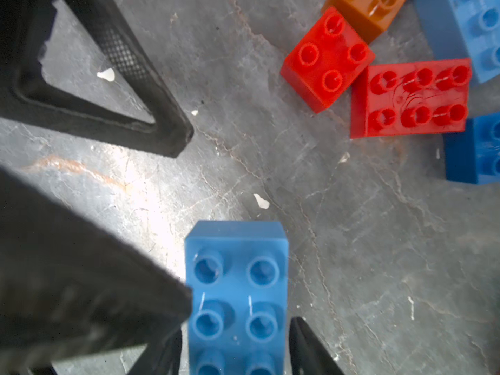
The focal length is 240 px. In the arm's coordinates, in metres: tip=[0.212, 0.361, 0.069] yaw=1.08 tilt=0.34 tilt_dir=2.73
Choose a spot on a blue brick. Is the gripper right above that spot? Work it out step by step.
Blue brick: at (236, 306)
Where the gripper would land: (235, 330)
Gap right in the image ≈ 0.000 m
Gap up in the image ≈ 0.021 m
Image right, in the arm's axes = (cos(yaw), sin(yaw)) = (cos(1.08), sin(1.08)) = (0.471, 0.882)
Image up, in the arm's axes = (-sin(yaw), cos(yaw)) = (-0.882, 0.471)
Move = gap right · image right + gap up · image up = 0.000 · (0.471, 0.882) + 0.021 · (-0.882, 0.471) = (-0.019, 0.010) m
Goal = tip + move = (0.212, 0.361) + (-0.019, 0.010) = (0.193, 0.371) m
Length of the move = √((-0.019)² + 0.010²) = 0.021 m
Lined up (within 0.02 m)? 0.021 ≥ 0.02, so no
